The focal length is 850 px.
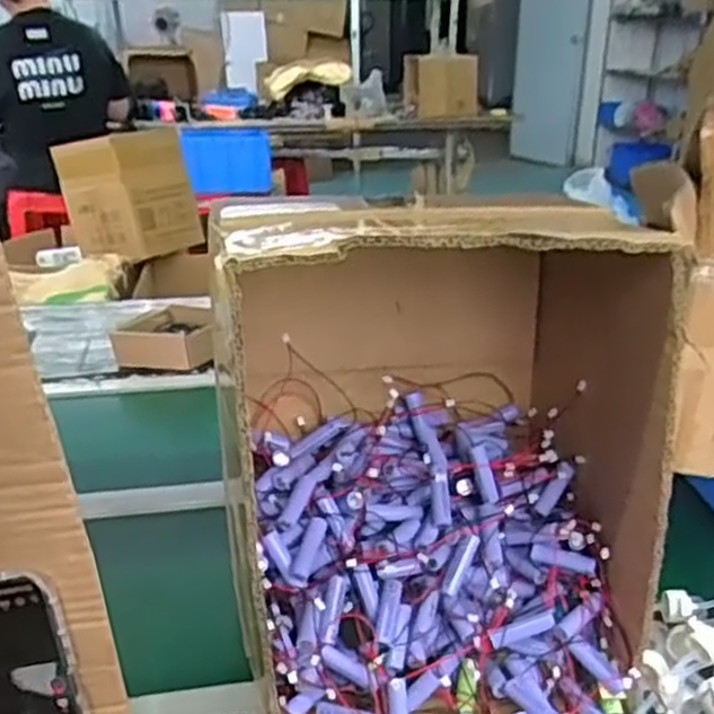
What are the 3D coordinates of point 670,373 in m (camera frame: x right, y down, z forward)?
(0.194, 0.013, 0.524)

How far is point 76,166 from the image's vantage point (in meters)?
2.372

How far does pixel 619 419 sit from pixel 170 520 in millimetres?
475

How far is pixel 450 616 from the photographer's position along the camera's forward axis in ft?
2.017

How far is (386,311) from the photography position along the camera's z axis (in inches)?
29.36

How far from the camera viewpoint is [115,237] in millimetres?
2342

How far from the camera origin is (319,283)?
709 mm

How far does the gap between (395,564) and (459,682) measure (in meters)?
0.102

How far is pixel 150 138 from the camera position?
95.72 inches

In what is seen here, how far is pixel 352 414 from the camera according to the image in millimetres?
734

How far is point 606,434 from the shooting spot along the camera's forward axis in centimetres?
63.9

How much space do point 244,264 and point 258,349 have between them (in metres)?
0.252

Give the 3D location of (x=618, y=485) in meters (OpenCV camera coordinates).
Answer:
(0.195, 0.097, 0.617)

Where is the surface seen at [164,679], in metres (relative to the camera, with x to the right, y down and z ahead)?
(-0.199, 0.334, 0.844)

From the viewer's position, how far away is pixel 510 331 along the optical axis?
30.35 inches
